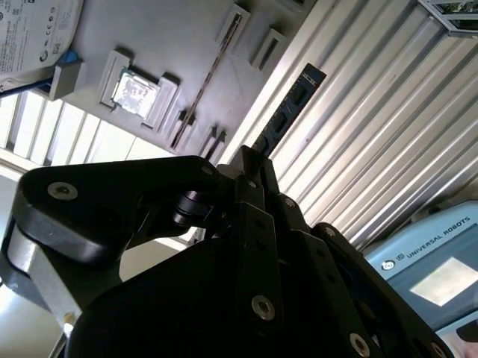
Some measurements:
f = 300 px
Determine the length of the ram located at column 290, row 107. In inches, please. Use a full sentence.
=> The longest measurement of the ram located at column 290, row 107 is around 1.9in.
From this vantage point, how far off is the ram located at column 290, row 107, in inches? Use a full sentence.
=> The ram located at column 290, row 107 lies at roughly 5.5in from the camera.
